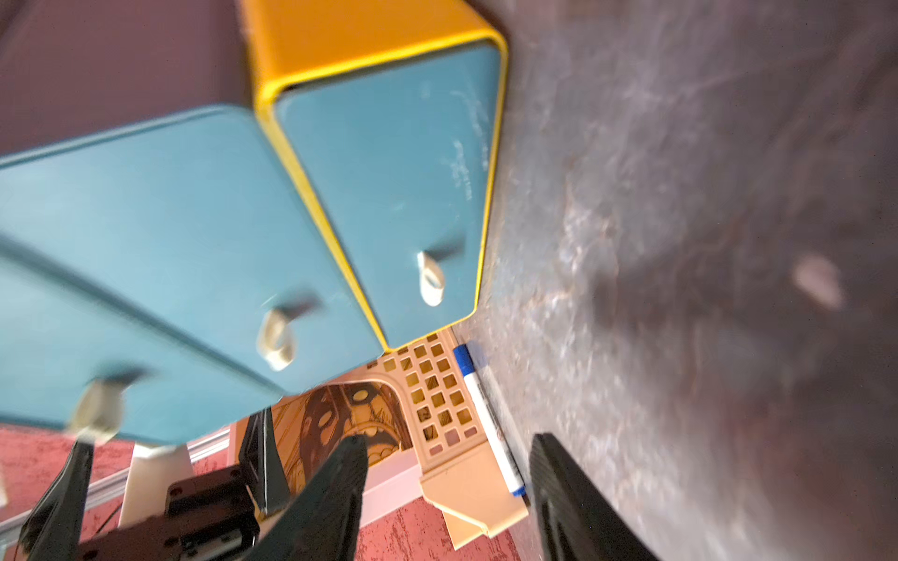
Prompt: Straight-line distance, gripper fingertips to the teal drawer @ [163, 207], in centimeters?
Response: 10.7 cm

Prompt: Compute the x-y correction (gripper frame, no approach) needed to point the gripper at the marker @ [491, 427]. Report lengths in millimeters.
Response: 49 mm to the right; 188 mm down

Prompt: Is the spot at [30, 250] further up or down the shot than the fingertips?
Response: up

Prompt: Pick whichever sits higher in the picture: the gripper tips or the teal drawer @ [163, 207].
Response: the teal drawer @ [163, 207]

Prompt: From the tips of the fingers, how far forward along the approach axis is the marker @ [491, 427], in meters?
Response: 0.162 m

